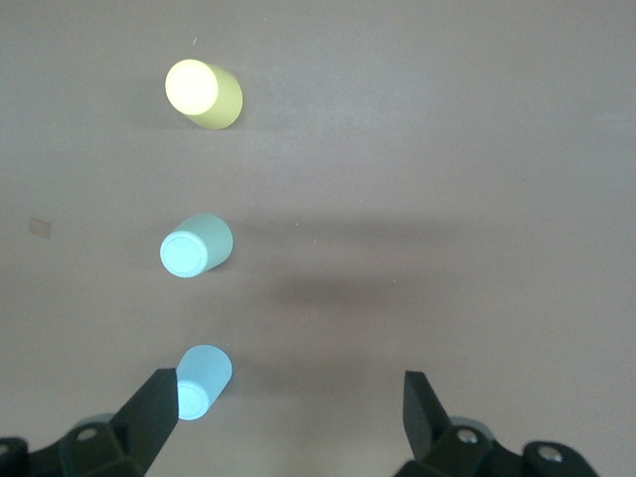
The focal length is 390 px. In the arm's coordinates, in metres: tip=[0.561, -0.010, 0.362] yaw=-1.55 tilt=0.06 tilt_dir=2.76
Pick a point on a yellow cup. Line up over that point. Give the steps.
Yellow cup: at (202, 89)
Where the gripper would land: (316, 237)
Gap right in the image ≈ -0.117 m
Gap up in the image ≈ 0.174 m
Image right, in the arm's axes = (cos(yaw), sin(yaw)) = (cos(-1.55), sin(-1.55)) = (0.021, -1.000)
Image up, in the arm's axes = (-sin(yaw), cos(yaw)) = (1.000, 0.021)
Move = gap right * image right + gap up * image up = -0.117 * (0.021, -1.000) + 0.174 * (1.000, 0.021) = (0.172, 0.121) m
Goal = tip + move = (0.561, -0.010) + (0.172, 0.121) = (0.733, 0.111) m
Length of the move = sqrt(0.172^2 + 0.121^2) = 0.210 m
Lined up before moving (within 0.02 m)? 0.210 >= 0.02, so no
